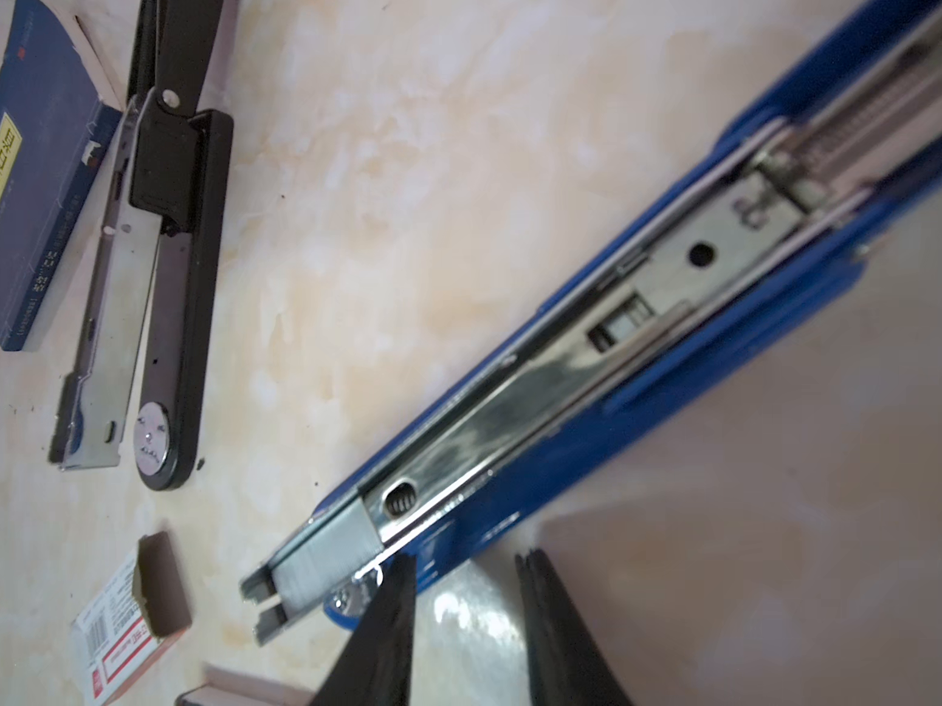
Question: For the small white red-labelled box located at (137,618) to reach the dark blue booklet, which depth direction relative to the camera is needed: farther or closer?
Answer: farther

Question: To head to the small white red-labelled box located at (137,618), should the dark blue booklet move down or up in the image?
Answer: down

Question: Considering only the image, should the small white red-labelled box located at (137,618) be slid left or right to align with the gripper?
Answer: right

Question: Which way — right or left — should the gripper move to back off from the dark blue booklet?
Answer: right

